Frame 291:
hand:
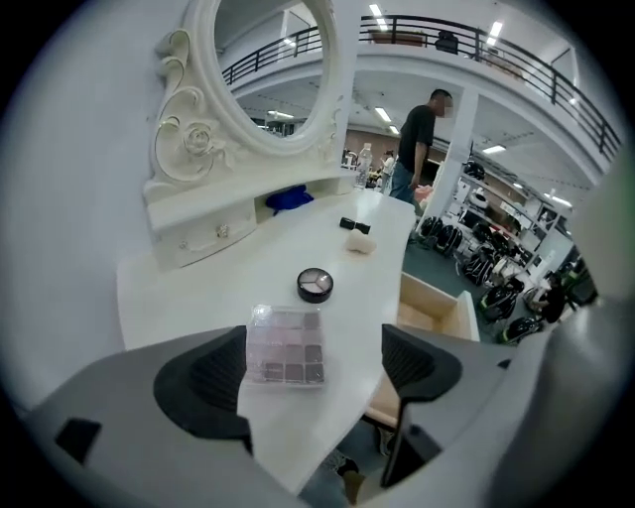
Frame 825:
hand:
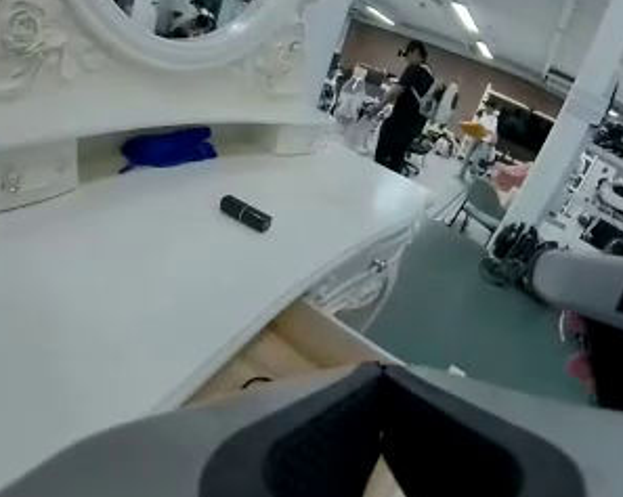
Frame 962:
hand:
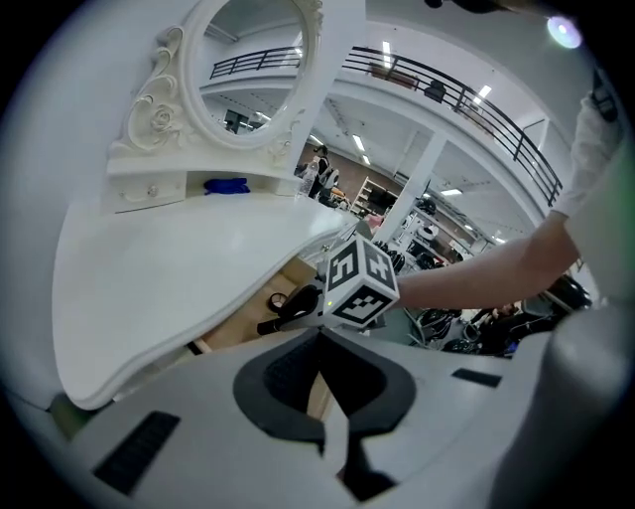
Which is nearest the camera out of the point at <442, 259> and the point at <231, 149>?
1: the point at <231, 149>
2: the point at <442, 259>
1: the point at <231, 149>

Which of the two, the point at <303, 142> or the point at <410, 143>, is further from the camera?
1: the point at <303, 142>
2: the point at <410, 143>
2: the point at <410, 143>

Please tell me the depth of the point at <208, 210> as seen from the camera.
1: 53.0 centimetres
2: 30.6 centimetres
2: 30.6 centimetres

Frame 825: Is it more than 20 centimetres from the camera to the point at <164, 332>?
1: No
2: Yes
2: Yes

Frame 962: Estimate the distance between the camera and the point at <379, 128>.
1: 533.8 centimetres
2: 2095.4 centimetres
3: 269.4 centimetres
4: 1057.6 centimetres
3: 269.4 centimetres

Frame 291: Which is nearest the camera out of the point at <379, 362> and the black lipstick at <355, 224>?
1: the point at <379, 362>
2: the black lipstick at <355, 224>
1: the point at <379, 362>

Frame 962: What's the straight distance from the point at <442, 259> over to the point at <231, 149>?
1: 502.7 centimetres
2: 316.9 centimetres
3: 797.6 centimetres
2: 316.9 centimetres

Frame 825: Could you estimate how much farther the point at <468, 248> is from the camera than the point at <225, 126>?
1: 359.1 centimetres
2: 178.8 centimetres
2: 178.8 centimetres

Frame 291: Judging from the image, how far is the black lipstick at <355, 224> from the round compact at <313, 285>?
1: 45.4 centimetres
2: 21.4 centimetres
2: 21.4 centimetres

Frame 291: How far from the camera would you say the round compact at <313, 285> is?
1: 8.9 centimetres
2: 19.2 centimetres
2: 19.2 centimetres

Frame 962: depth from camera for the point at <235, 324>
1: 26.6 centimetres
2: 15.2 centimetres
1: 26.6 centimetres

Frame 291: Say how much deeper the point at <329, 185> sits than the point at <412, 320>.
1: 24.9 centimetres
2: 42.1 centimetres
1: 24.9 centimetres

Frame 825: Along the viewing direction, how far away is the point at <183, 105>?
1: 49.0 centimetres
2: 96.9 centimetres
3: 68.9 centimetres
1: 49.0 centimetres

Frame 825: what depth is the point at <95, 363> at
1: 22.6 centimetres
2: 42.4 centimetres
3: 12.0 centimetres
1: 22.6 centimetres

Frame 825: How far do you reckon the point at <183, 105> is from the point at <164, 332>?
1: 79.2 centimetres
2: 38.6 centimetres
2: 38.6 centimetres

